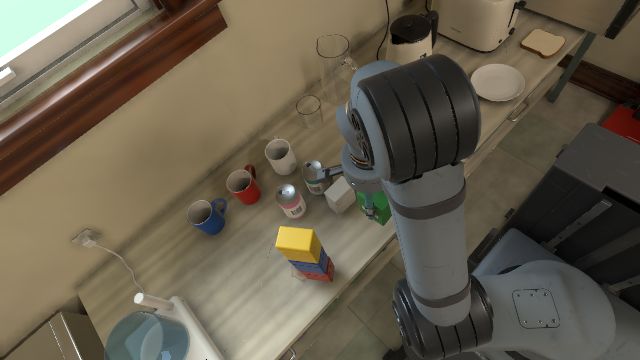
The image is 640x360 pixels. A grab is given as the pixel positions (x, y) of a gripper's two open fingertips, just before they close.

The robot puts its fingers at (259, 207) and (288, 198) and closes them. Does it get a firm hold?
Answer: No

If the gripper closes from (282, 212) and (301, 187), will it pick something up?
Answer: Yes

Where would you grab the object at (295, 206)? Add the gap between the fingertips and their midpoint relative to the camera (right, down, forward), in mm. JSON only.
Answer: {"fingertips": [[275, 206], [302, 190]], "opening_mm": 86, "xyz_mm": [-85, 52, 949]}

